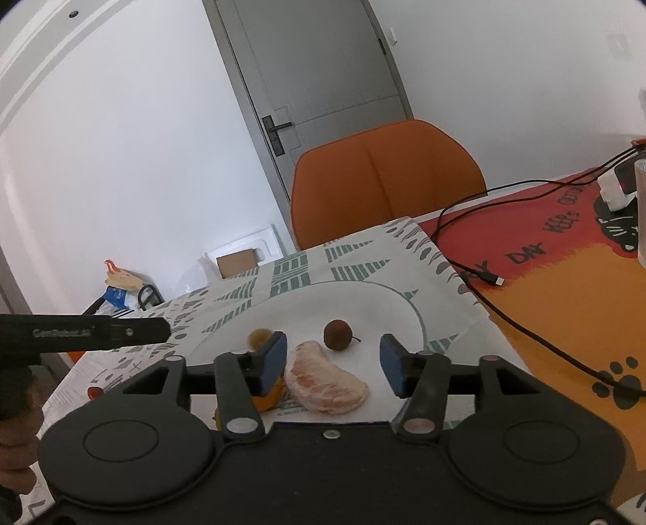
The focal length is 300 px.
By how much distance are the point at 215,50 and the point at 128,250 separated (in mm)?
1343

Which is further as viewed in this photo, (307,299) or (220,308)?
(220,308)

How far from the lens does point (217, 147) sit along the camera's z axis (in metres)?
1.483

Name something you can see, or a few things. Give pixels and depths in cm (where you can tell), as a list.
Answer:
- peeled citrus segment [327, 383]: 19.2 cm
- stem [357, 339]: 23.5 cm
- small red fruit [95, 391]
- plate [363, 298]: 25.2 cm
- black cable [489, 276]

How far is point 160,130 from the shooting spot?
1.402 m

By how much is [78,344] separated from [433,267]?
296 millimetres

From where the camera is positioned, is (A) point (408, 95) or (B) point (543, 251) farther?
(A) point (408, 95)

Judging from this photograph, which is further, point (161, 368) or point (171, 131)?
point (171, 131)

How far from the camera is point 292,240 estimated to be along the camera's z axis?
1708mm

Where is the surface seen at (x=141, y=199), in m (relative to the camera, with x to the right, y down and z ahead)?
(-1.160, -0.411, 1.544)

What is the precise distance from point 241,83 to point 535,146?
1.413 m

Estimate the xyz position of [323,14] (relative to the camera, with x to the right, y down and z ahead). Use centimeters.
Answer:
(-4.5, -138.4, 122.1)

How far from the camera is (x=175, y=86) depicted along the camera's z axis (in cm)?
131.0

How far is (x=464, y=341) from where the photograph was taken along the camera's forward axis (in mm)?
194

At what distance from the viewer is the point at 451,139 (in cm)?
64.6

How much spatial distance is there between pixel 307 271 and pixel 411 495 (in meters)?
0.375

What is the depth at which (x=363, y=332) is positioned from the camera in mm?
234

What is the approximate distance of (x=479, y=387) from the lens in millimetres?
74
